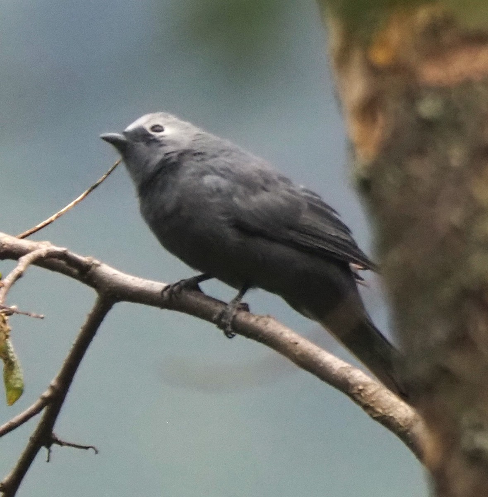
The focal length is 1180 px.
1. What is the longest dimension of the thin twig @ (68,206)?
5.0cm end to end.
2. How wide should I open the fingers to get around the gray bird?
The gray bird: about 7.2cm.
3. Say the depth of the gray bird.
That's 52.3cm.
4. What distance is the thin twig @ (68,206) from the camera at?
About 46.8cm from the camera.
